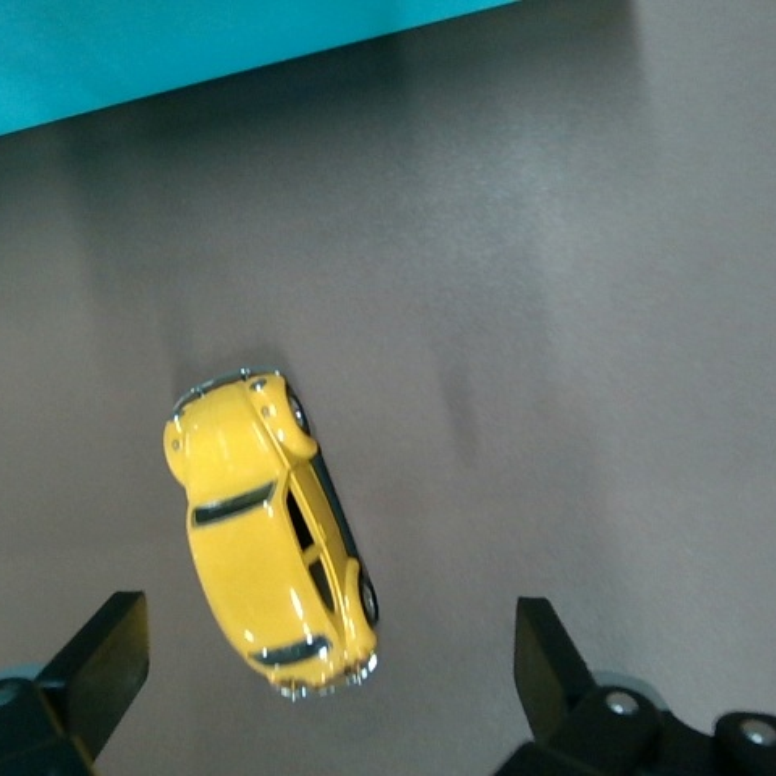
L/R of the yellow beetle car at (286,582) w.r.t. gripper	Left.
